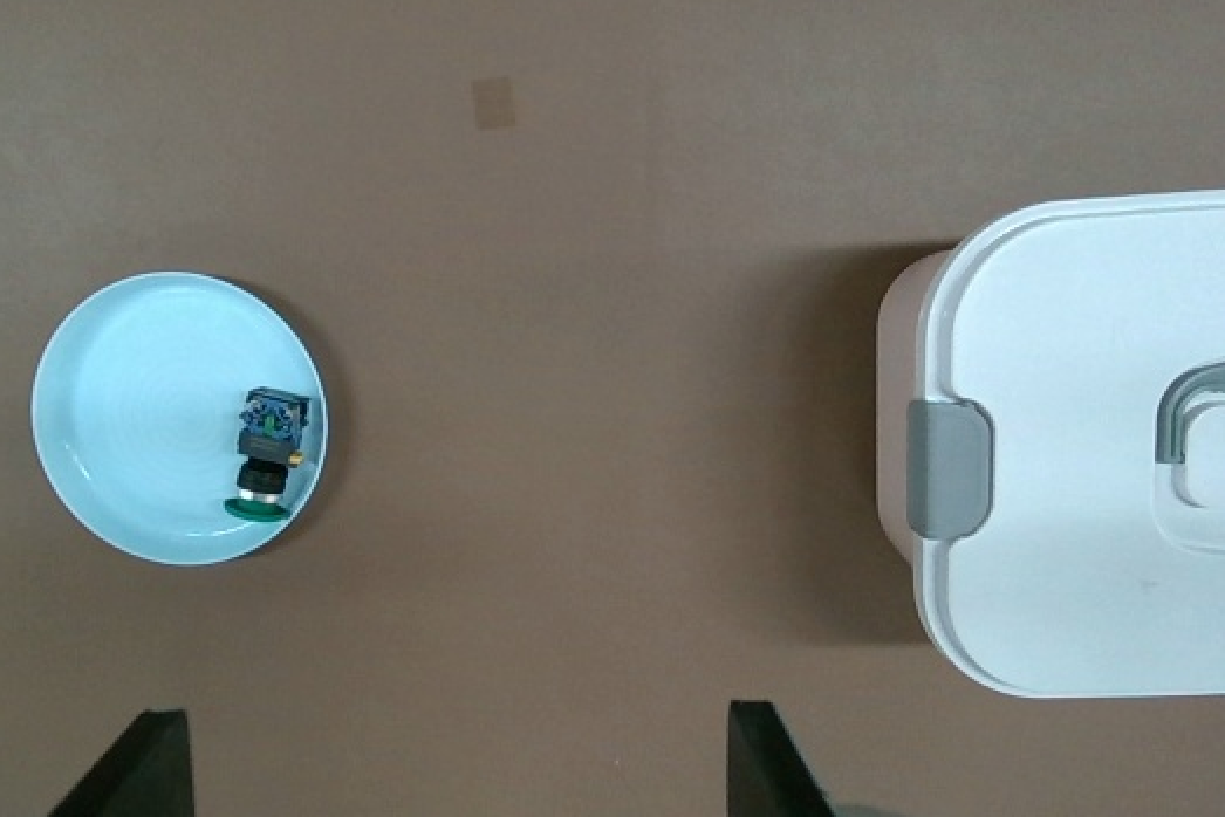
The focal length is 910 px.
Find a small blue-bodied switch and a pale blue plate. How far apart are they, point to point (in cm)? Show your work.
Small blue-bodied switch: at (263, 450), depth ≈ 54.8 cm
Pale blue plate: at (120, 427), depth ≈ 57.4 cm
Difference across the image ≈ 10.0 cm
Depth difference = 57.4 - 54.8 = 2.6 cm
Total distance = √(difference across the image² + depth difference²) = √(10.0² + 2.6²) = 10.3 cm
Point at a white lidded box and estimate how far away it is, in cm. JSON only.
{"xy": [1099, 436], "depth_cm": 41.1}
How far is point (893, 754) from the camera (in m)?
0.60
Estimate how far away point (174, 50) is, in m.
0.55
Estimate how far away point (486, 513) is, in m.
0.58
